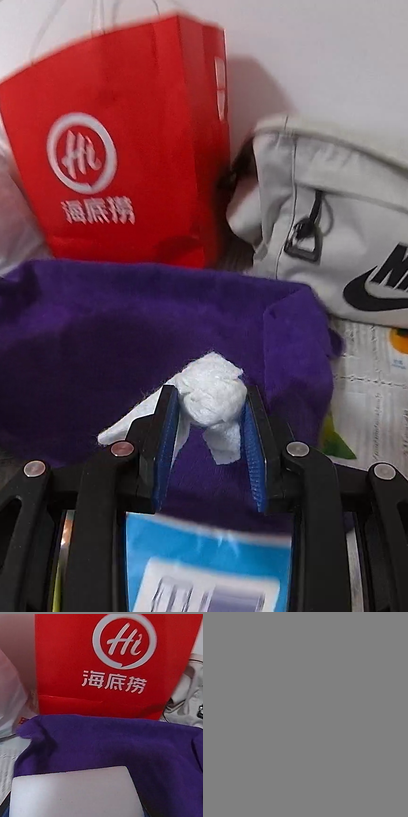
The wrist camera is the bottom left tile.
Give an estimate of the distance between the purple knitted cloth at (118, 752) and the white foam block at (75, 811).
Options: 30.2 centimetres | 18.2 centimetres
Answer:
18.2 centimetres
Length of the straight line joining the spot at (121, 711) and the spot at (195, 792)?
Options: 11.3 centimetres | 19.1 centimetres | 6.7 centimetres
Answer:
19.1 centimetres
From the camera, how far is the purple knitted cloth at (118, 752)?
Options: 53.5 centimetres | 25.4 centimetres | 12.1 centimetres
Answer:
25.4 centimetres
Tell me whether the white foam block at (75, 811) is closer to the camera than the spot at (149, 683).
Options: Yes | No
Answer:
Yes
